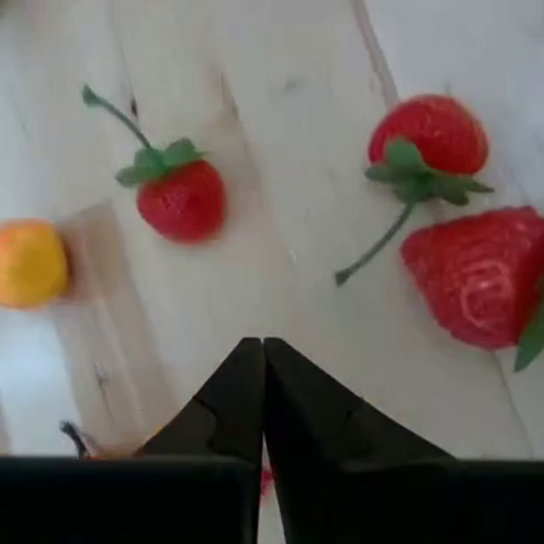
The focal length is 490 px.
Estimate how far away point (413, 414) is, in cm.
13.1
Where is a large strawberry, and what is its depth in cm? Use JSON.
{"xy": [484, 275], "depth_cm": 9.9}
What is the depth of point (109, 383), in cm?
16.9
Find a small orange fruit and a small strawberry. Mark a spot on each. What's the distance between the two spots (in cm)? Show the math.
Small orange fruit: pixel (21, 262), depth ≈ 15.5 cm
Small strawberry: pixel (182, 198), depth ≈ 14.0 cm
Offset in the image plane ≈ 5.5 cm
Depth offset = 15.5 - 14.0 = 1.5 cm
Total distance = sqrt(offset in the image plane^2 + depth offset^2) = sqrt(5.5^2 + 1.5^2) = 5.7 cm
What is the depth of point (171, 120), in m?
0.16
